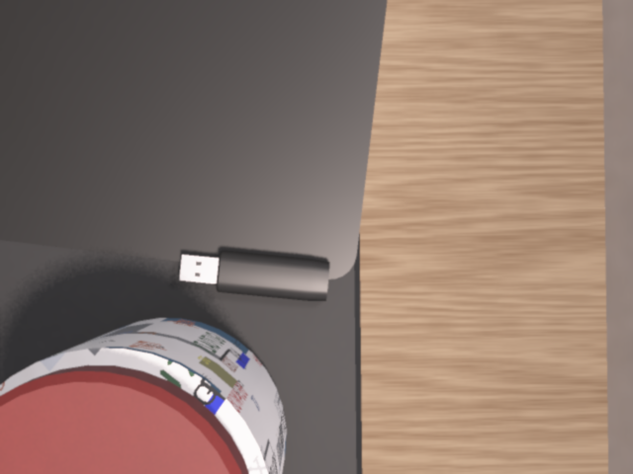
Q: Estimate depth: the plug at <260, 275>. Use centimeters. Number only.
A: 32.2
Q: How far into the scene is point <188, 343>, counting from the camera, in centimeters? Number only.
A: 27.0
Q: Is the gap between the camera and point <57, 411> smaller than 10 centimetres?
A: No.
